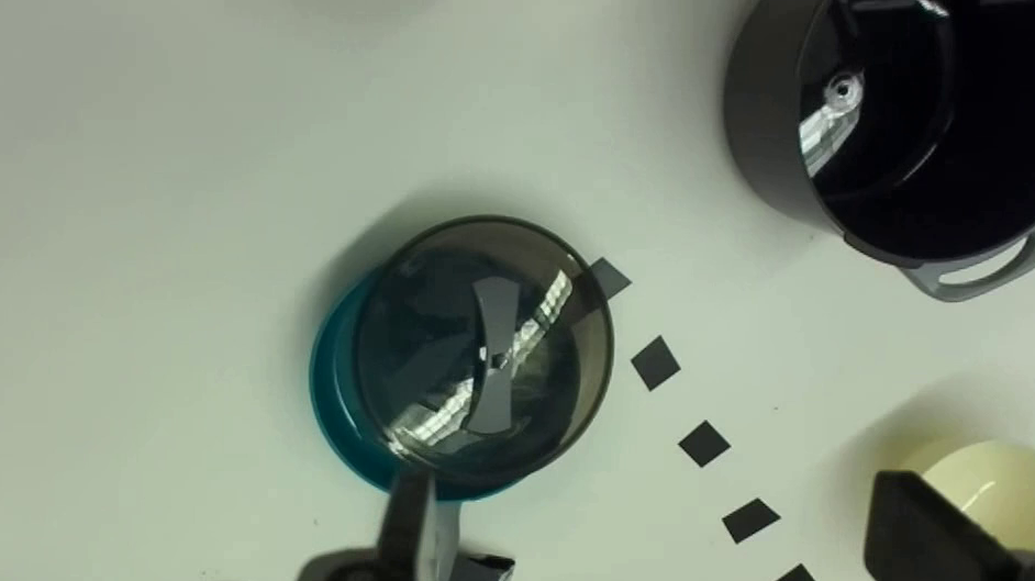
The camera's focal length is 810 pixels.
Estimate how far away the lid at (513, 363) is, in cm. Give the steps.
Real span ≈ 11.0 cm
Opposite edges: (370, 292), (598, 406)
Apparent span = √((598 − 370)² + (406 − 292)²) = 255 px
Distance = focal length × real span / apparent span = 810 × 11.0 / 255 = 34.9 cm
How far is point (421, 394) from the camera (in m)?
0.335
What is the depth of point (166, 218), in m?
0.330
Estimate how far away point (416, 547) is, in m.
0.128
